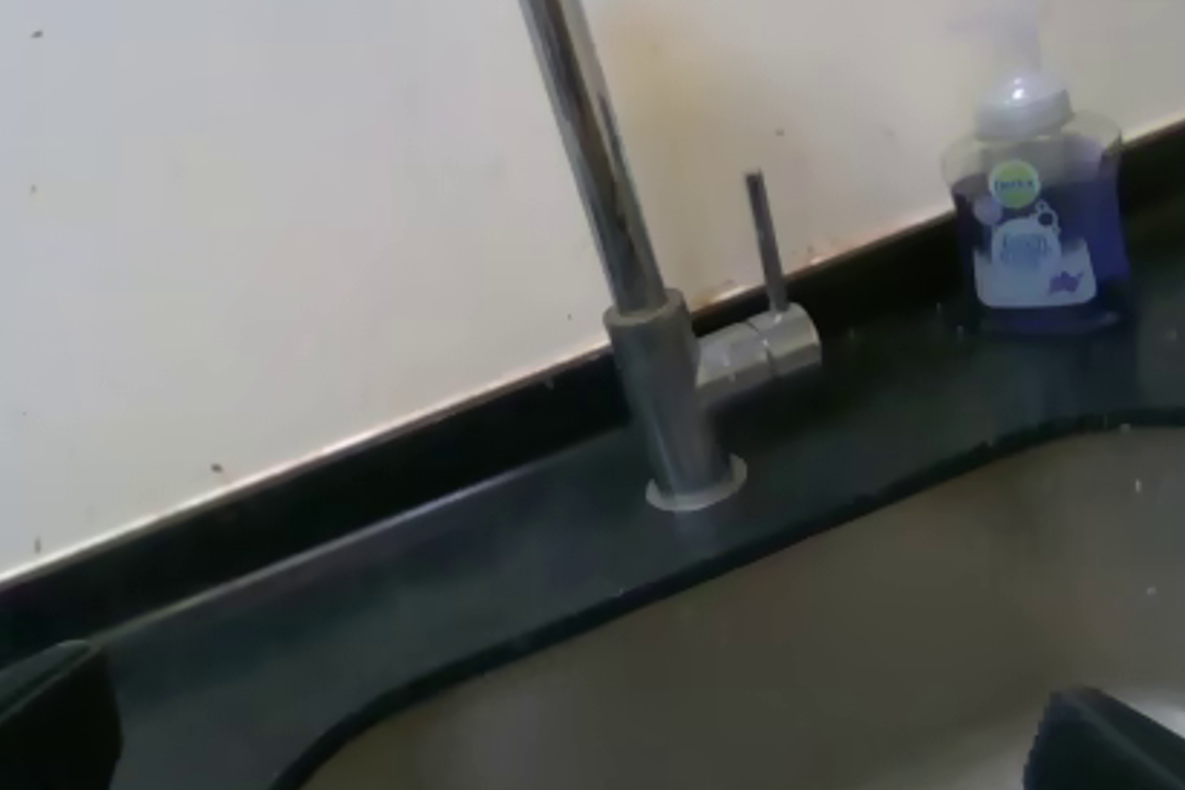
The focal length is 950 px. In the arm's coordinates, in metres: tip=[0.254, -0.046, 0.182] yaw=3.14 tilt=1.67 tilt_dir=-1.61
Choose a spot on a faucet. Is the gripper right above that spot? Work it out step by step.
Faucet: pixel (687, 373)
Going straight down, the gripper lands: below the picture
Error right in the picture ≈ -0.010 m
Error up in the picture ≈ 0.253 m
Picture right, in the arm's axes = (cos(yaw), sin(yaw)) = (cos(3.14), sin(3.14)) = (-1.000, 0.002)
Picture up, in the arm's axes = (-sin(yaw), cos(yaw)) = (-0.002, -1.000)
Move = error right × picture right + error up × picture up = -0.010 × (-1.000, 0.002) + 0.253 × (-0.002, -1.000) = (0.009, -0.253) m
Goal = tip + move = (0.254, -0.046) + (0.009, -0.253) = (0.263, -0.299) m
Distance to move = √(0.009² + (-0.253)²) = 0.253 m
Lined up (within 0.02 m)? 0.253 ≥ 0.02, so no
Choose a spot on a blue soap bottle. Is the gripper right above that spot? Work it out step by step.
Blue soap bottle: pixel (1027, 171)
Going straight down, the gripper lands: below the picture
Error right in the picture ≈ 0.141 m
Error up in the picture ≈ 0.321 m
Picture right, in the arm's axes = (cos(yaw), sin(yaw)) = (cos(3.14), sin(3.14)) = (-1.000, 0.002)
Picture up, in the arm's axes = (-sin(yaw), cos(yaw)) = (-0.002, -1.000)
Move = error right × picture right + error up × picture up = 0.141 × (-1.000, 0.002) + 0.321 × (-0.002, -1.000) = (-0.142, -0.321) m
Goal = tip + move = (0.254, -0.046) + (-0.142, -0.321) = (0.112, -0.367) m
Distance to move = √((-0.142)² + (-0.321)²) = 0.351 m
Lined up (within 0.02 m)? 0.351 ≥ 0.02, so no
